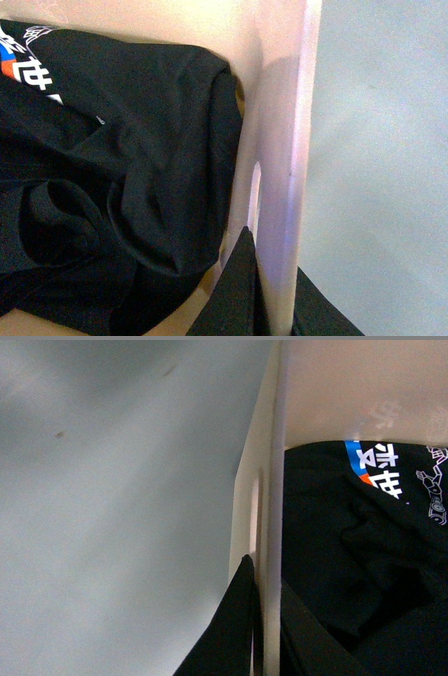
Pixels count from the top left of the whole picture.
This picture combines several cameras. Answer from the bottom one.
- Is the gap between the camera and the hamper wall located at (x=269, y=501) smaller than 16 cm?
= Yes
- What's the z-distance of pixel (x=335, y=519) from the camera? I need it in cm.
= 25.2
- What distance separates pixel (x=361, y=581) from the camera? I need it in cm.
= 23.6
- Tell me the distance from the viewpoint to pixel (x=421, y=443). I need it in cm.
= 26.9
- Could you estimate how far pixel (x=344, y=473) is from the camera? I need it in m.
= 0.255
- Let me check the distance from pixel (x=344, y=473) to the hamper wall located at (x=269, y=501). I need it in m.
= 0.213
